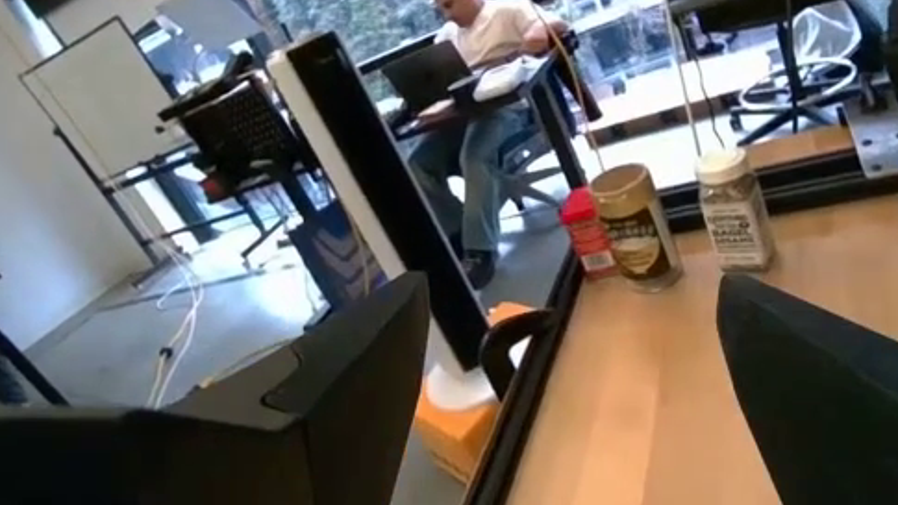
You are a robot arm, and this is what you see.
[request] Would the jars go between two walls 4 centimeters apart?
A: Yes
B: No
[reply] B
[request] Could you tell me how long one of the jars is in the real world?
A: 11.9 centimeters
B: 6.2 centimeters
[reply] A
